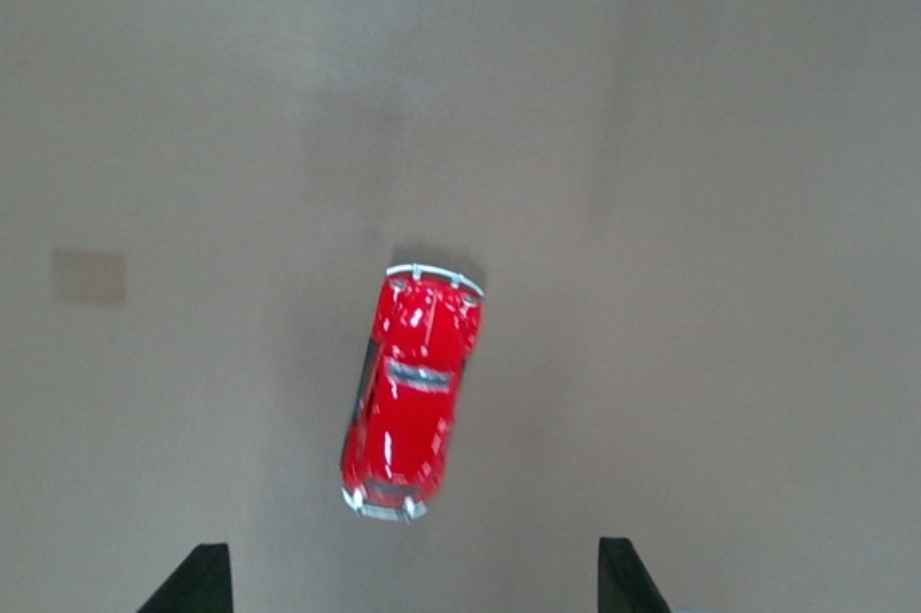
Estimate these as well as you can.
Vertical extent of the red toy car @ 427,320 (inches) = 1
